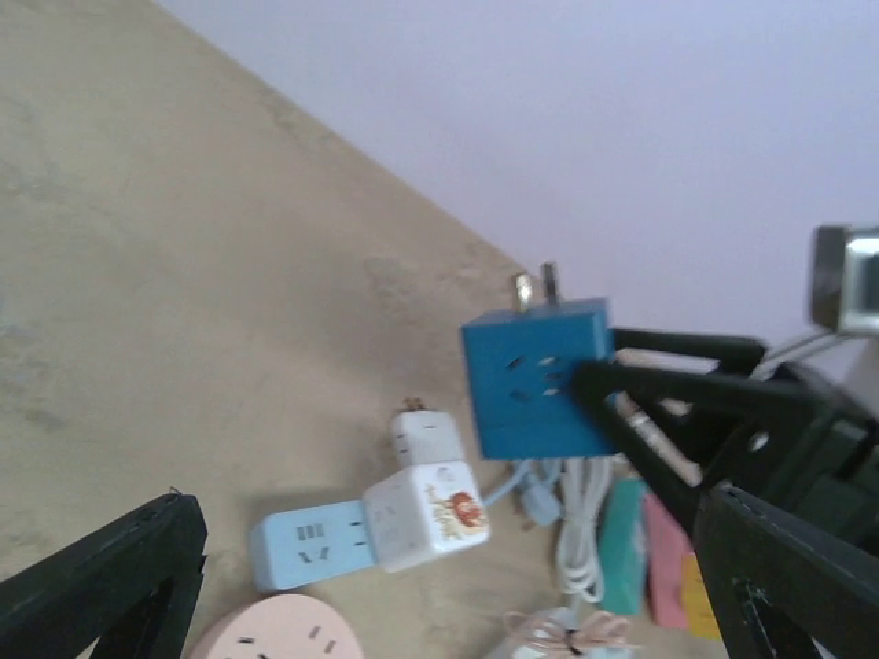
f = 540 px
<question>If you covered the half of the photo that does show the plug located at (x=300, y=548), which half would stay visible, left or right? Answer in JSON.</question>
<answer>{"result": "right"}</answer>
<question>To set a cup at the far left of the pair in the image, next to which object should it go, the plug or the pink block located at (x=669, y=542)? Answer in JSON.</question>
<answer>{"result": "the plug"}</answer>
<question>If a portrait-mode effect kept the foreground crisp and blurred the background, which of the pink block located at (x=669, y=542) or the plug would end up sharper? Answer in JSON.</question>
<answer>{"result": "the plug"}</answer>
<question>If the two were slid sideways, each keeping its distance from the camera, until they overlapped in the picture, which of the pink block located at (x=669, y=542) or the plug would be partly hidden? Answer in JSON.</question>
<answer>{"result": "the pink block"}</answer>
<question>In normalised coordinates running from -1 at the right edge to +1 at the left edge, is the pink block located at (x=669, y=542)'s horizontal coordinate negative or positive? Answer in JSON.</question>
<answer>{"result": "negative"}</answer>
